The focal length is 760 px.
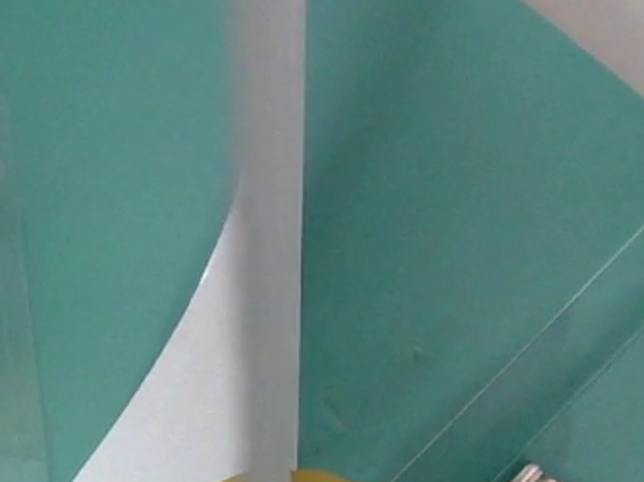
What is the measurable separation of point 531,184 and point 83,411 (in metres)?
0.17

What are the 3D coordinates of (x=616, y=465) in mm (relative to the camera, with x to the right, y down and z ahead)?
(86, 66, 227)

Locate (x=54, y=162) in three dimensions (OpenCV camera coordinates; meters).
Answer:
(-0.098, -0.029, 0.273)

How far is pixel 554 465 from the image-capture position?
9.03 inches

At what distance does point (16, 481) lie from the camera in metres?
0.25

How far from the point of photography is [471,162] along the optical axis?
0.818 ft

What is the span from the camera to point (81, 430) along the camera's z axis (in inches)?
9.98

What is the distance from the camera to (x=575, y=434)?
0.23 m

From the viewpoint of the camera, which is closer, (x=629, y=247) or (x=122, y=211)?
(x=629, y=247)

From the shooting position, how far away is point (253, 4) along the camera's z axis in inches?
10.74

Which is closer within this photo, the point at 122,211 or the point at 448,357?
the point at 448,357

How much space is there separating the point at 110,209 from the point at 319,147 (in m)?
0.08

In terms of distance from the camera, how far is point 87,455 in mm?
251

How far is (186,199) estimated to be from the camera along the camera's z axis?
0.26m

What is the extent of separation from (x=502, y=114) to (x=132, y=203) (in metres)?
0.13

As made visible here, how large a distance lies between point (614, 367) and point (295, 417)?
0.323ft

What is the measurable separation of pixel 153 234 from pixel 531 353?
0.13 m

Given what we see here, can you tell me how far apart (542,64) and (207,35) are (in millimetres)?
117

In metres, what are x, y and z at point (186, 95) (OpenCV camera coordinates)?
(-0.049, -0.052, 0.269)

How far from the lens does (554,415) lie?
232 millimetres
